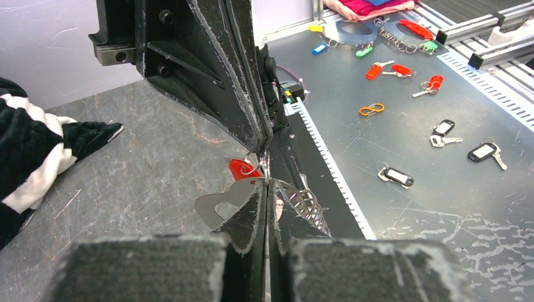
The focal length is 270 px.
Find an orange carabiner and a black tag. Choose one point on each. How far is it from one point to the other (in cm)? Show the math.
Orange carabiner: at (375, 108), depth ≈ 55.8 cm
Black tag: at (486, 149), depth ≈ 45.3 cm
Difference in the image plane ≈ 17.0 cm
Depth difference = 55.8 − 45.3 = 10.5 cm
Straight-line distance = √(difference in the image plane² + depth difference²) = √(17.0² + 10.5²) = 20.0 cm
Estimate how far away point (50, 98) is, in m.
0.788
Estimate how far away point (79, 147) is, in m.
0.597
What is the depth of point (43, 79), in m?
0.746
